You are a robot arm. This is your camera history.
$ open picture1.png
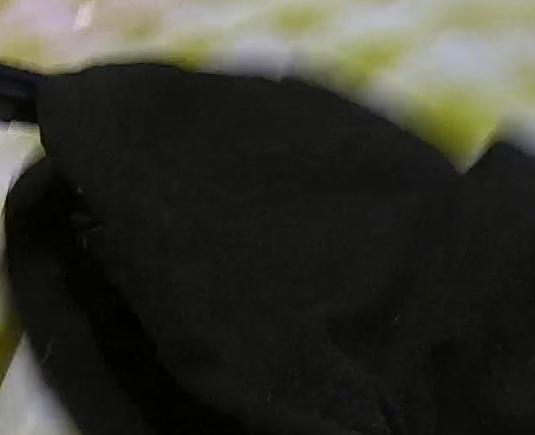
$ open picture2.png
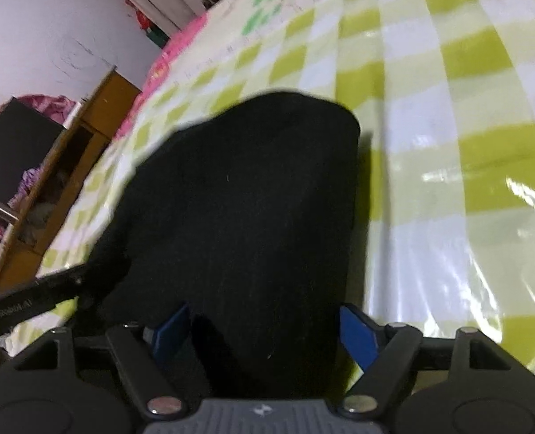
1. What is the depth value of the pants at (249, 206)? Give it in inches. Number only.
6.7
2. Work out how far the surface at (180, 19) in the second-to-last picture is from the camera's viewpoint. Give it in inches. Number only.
23.2
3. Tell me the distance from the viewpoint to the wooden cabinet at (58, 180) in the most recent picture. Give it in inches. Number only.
54.3
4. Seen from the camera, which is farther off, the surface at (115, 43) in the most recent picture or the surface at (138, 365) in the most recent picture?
surface at (115, 43) in the most recent picture
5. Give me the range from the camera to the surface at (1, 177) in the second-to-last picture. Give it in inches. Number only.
16.3
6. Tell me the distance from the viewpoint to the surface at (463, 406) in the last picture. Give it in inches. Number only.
1.9
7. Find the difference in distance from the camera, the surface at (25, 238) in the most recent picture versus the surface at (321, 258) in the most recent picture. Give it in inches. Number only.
38.9
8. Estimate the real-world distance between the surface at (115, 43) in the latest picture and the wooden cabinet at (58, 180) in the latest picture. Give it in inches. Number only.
51.8
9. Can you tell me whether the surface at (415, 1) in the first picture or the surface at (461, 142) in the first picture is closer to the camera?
surface at (461, 142) in the first picture
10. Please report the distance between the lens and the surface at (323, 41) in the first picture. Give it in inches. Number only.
19.8
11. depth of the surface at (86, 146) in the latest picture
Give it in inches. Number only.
55.1
